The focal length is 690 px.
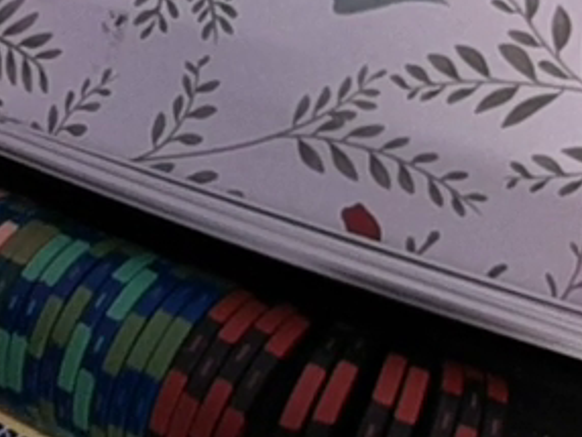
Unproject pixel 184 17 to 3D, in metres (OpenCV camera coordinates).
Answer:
(-0.023, -0.043, 0.143)

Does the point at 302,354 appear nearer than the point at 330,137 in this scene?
Yes

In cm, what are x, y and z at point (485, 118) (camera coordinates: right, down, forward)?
(3.7, -1.9, 12.9)

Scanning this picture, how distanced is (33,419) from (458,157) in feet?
0.305

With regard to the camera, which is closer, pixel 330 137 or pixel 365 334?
pixel 365 334

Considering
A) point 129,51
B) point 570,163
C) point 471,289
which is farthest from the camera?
point 129,51

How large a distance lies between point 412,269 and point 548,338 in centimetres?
2.3

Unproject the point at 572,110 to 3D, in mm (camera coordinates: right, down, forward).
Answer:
(54, -20, 124)

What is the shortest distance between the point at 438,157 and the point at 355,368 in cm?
4.9

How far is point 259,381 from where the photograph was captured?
0.328ft

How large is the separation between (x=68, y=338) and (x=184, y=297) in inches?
0.78

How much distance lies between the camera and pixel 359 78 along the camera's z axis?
134 millimetres

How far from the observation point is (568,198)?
125mm

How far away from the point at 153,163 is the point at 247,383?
0.064 m

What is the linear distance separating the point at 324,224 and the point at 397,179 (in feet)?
0.056

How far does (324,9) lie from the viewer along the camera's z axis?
135mm

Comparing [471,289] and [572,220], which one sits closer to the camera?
[471,289]

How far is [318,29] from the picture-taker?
0.446ft

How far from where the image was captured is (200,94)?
14.3 centimetres

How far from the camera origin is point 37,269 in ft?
0.362

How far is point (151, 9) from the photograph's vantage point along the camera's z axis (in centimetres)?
14.5

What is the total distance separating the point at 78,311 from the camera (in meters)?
0.106

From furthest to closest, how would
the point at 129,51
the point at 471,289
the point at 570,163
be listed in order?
the point at 129,51
the point at 570,163
the point at 471,289
